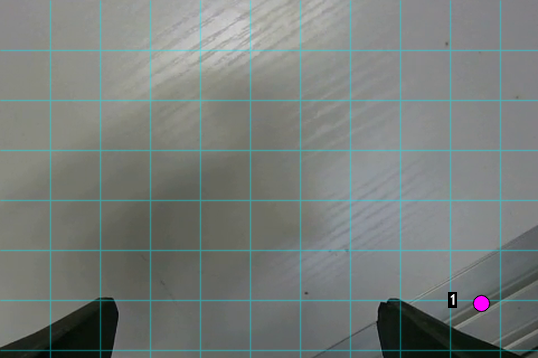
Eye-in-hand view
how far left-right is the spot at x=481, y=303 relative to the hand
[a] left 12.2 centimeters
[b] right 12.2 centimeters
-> b
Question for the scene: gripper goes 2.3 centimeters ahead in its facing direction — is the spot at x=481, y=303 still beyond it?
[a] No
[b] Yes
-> b
